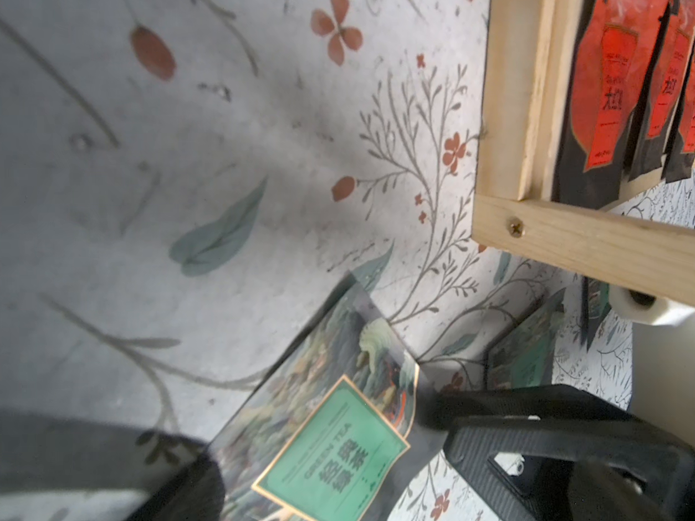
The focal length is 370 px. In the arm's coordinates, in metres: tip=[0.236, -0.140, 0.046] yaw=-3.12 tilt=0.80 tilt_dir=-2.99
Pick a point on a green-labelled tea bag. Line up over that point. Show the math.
Green-labelled tea bag: pixel (338, 456)
Going straight down, the gripper lands at: (314, 411)
Offset right in the picture ≈ 0.008 m
Offset up in the picture ≈ -0.022 m
Picture right, in the arm's axes = (cos(yaw), sin(yaw)) = (cos(-3.12), sin(-3.12)) = (-1.000, -0.022)
Picture up, in the arm's axes = (-sin(yaw), cos(yaw)) = (0.022, -1.000)
Move = offset right * picture right + offset up * picture up = 0.008 * (-1.000, -0.022) + (-0.022) * (0.022, -1.000) = (-0.008, 0.022) m
Goal = tip + move = (0.236, -0.140) + (-0.008, 0.022) = (0.228, -0.118) m
Distance to move = sqrt((-0.008)^2 + 0.022^2) = 0.023 m
Lined up to begin with (within 0.02 m)? 0.023 >= 0.02, so no
